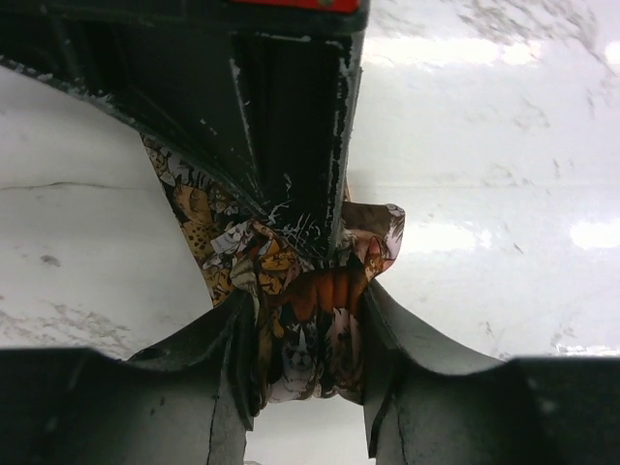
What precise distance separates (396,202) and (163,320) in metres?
0.107

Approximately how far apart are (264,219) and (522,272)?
0.377 feet

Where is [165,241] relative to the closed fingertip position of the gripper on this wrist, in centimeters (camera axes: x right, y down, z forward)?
(-5.8, -1.6, 0.0)

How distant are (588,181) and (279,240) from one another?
128 mm

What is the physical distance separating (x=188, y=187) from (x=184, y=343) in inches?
2.72

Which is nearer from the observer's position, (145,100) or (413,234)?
(145,100)

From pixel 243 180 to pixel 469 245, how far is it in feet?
0.325

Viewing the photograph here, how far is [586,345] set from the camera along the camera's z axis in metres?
0.174

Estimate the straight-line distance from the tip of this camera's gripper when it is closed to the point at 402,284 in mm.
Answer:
40

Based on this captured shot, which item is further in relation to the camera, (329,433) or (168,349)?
(329,433)

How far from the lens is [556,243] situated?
16.0cm

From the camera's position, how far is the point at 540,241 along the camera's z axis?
0.522 ft

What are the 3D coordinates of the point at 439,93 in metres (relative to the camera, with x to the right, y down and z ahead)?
(0.046, -0.052, 0.141)

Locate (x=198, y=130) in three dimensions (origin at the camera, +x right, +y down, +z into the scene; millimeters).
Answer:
(-31, -27, 99)

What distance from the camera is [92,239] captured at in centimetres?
14.8

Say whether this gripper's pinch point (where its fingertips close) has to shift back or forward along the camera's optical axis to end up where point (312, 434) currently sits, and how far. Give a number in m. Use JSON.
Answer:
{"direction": "forward", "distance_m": 0.029}

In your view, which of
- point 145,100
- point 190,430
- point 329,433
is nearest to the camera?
point 190,430

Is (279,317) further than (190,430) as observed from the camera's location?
Yes

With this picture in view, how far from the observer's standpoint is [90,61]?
3.16 inches

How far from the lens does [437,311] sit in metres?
0.165

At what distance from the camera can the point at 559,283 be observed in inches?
6.48

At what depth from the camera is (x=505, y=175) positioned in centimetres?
15.1

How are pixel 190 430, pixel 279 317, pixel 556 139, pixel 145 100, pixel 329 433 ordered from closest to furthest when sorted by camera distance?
pixel 190 430 → pixel 145 100 → pixel 279 317 → pixel 556 139 → pixel 329 433

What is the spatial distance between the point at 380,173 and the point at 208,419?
10.9cm

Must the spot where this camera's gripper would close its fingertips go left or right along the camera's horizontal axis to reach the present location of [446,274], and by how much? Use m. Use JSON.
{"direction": "right", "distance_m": 0.057}

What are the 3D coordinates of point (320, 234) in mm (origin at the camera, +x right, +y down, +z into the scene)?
(1, 0, 119)

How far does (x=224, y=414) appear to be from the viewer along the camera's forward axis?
75 mm
